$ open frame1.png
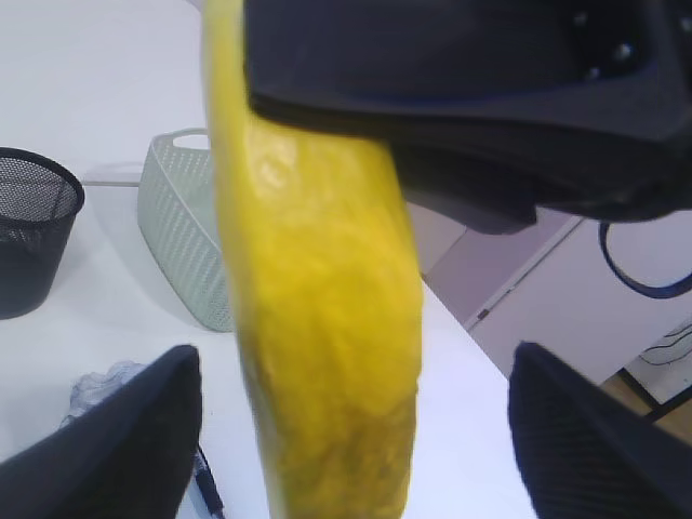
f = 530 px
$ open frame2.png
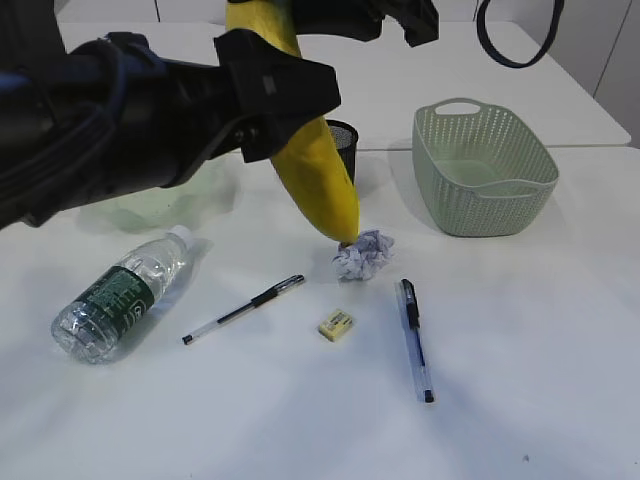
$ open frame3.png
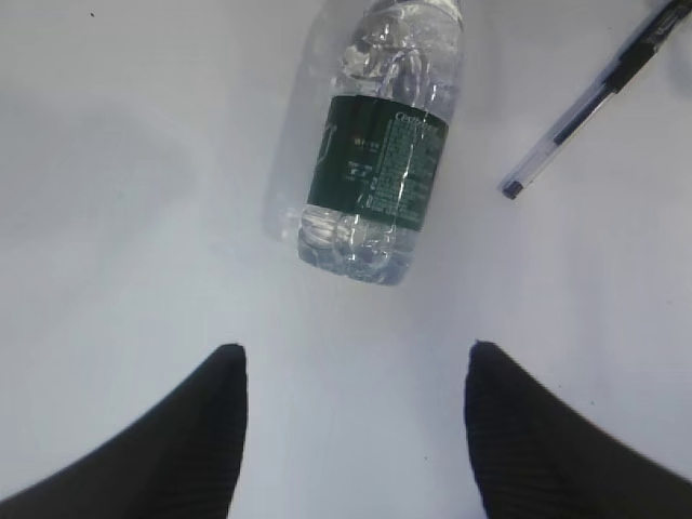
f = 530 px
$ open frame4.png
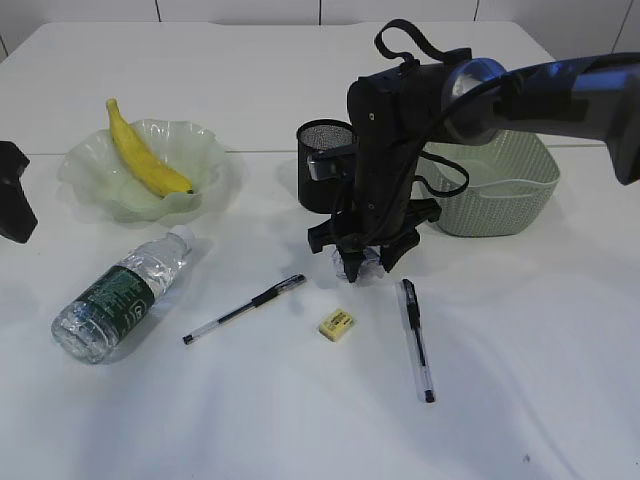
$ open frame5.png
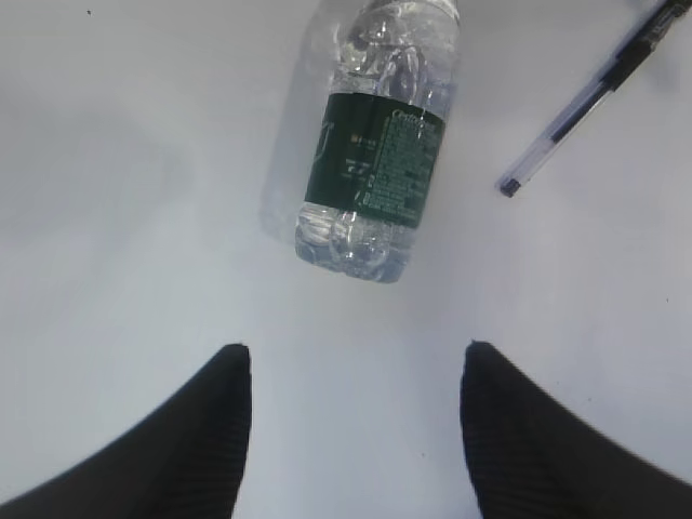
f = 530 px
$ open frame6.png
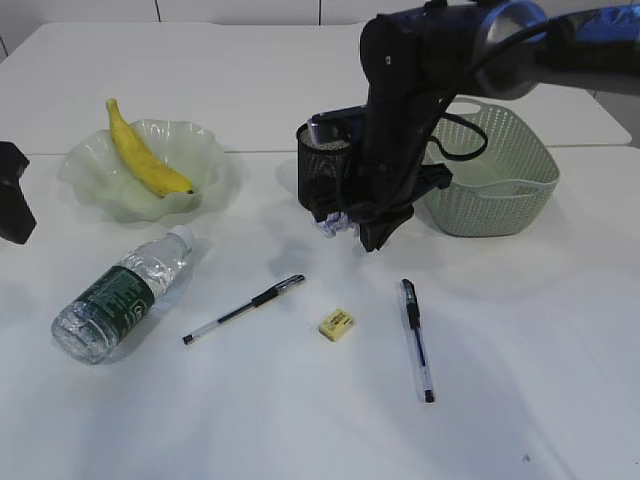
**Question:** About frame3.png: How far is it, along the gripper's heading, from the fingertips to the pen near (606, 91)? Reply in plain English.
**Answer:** Depth-wise, along the approach, the pen near (606, 91) lies in front of the fingers by 21.1 cm.

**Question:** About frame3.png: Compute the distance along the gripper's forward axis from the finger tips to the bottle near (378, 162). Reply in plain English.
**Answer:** Along where the gripper points, the separation between its tips and the bottle near (378, 162) is 13.5 cm.

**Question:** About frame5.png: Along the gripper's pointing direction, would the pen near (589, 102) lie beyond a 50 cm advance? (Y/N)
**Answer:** N

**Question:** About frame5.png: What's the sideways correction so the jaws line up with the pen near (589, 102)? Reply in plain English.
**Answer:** The sideways correction needed to align the end effector with the pen near (589, 102) is 13.3 cm to the right.

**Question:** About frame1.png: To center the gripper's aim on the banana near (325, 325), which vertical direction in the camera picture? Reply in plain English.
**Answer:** Pointing the TCP at the banana near (325, 325) means moving it in the image up.

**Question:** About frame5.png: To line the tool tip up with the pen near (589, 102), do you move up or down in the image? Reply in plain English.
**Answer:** From the wrist cam's viewpoint, getting the tool on the pen near (589, 102) means going up.

